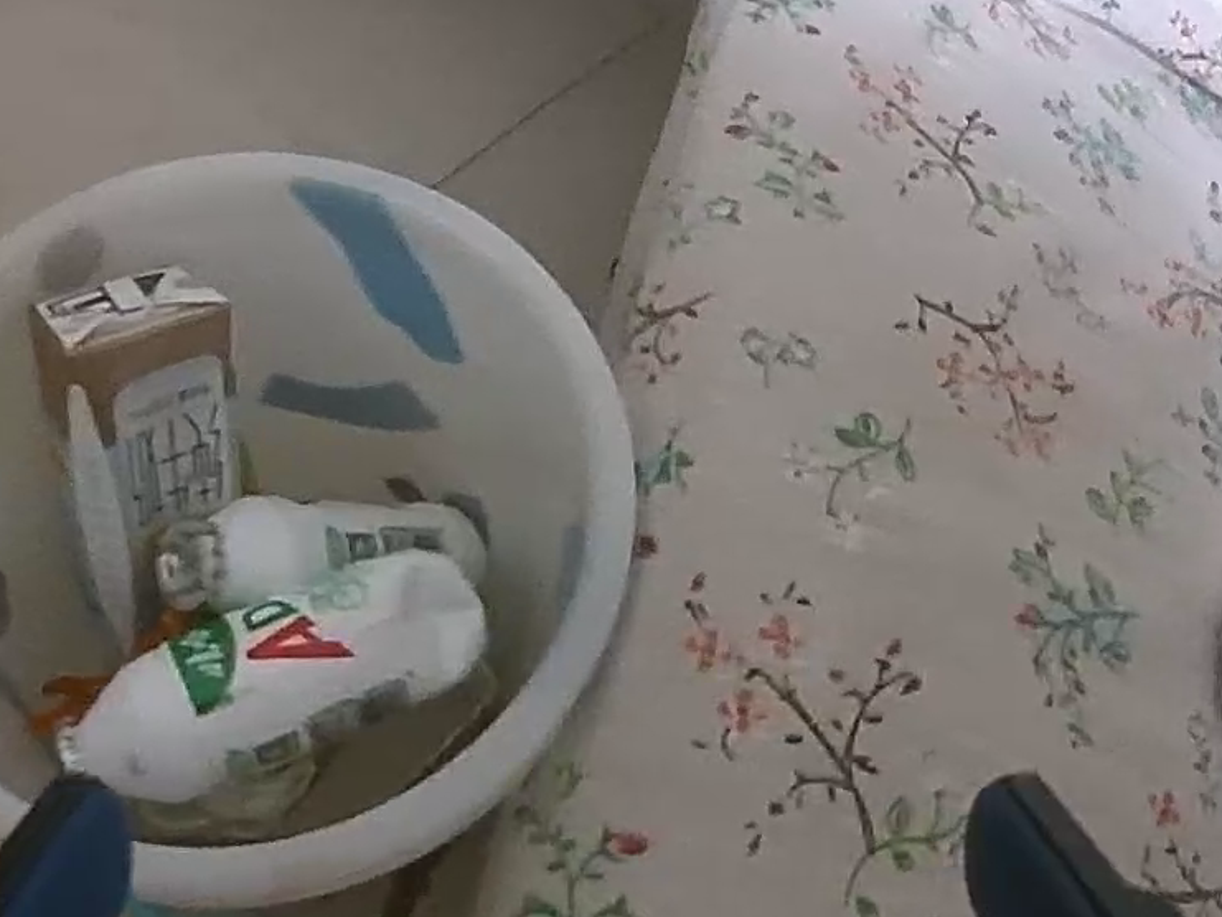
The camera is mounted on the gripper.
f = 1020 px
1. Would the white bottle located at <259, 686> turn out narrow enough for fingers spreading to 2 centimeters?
Nope.
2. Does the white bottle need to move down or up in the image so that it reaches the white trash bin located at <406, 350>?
Up.
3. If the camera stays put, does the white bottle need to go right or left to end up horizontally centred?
Right.
